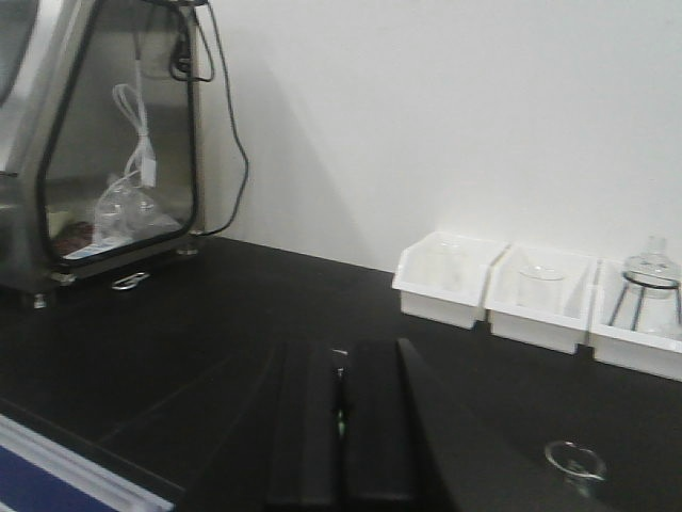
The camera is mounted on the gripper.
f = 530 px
Q: Is it the surface at (292, 448) or the surface at (81, 416) that's farther from the camera?
A: surface at (81, 416)
Q: Compute the depth of the surface at (436, 127) in camera coordinates. Answer in millimeters. Number only.
A: 1075
Q: In terms of distance from the camera, does the surface at (334, 425) exceed the surface at (197, 94)? Answer yes or no.
A: No
Q: Camera-to-surface at (36, 153) range, in millimeters? Number only.
A: 852
Q: If I'm looking through this camera, how far away is the surface at (53, 155), in millimeters? Number only.
A: 900
Q: Could you tell me how far apart the surface at (197, 94) and the surface at (436, 127) really are, in millimeters? Number only.
A: 531
